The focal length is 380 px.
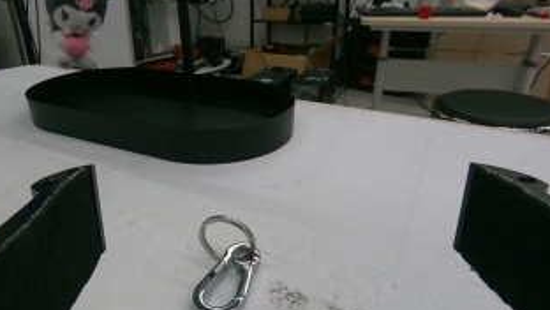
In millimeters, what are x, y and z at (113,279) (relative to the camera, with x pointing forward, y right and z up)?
(181, -80, -62)

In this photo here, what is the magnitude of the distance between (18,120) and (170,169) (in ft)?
0.73

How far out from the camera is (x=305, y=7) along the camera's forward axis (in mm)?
2985

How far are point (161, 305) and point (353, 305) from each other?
86 mm

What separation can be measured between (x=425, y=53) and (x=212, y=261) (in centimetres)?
250.8

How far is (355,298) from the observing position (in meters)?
0.18

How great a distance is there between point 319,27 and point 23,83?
9.749 ft

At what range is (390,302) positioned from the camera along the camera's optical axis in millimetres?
177

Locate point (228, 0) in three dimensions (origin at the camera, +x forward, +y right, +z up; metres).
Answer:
(3.401, -0.421, 1.366)

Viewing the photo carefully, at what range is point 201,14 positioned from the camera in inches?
138.63

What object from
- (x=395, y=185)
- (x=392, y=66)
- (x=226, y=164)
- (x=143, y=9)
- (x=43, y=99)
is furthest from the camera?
(x=143, y=9)

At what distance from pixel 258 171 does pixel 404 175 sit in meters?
0.11

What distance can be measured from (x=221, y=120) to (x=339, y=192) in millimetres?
169

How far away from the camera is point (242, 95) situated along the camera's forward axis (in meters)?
0.42

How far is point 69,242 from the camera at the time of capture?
70 mm

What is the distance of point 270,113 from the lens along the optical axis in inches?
15.80

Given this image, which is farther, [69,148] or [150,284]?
[69,148]

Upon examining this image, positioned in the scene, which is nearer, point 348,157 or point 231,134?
point 231,134

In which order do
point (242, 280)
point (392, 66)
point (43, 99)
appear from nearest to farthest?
point (242, 280)
point (43, 99)
point (392, 66)

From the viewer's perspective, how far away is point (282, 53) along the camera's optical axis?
2.79m

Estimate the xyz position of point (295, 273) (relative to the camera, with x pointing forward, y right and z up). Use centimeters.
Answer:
(19.1, 1.0, -5.9)

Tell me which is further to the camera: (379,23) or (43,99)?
(379,23)

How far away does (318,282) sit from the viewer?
0.18 meters
